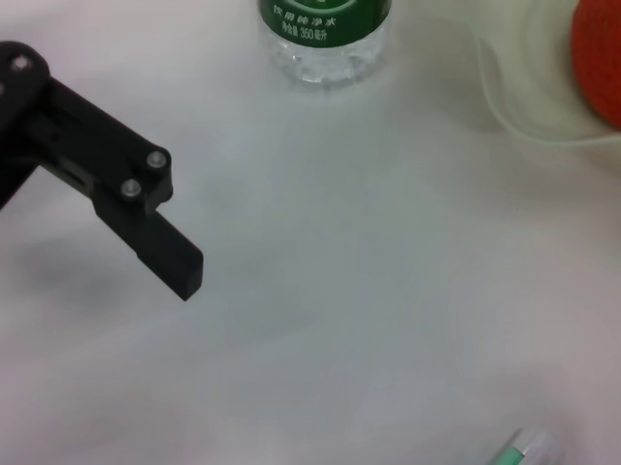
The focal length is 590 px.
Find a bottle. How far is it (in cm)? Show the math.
Pixel: (326, 43)
Edges: (268, 43), (385, 43)
Size in pixels = 385 - 268 = 117 px
Actual size ≈ 5.3 cm
Depth = focal length × actual size / size in pixels = 590 × 5.3 / 117 = 26.7 cm
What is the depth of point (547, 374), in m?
0.22
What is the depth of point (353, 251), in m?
0.24
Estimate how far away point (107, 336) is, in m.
0.23
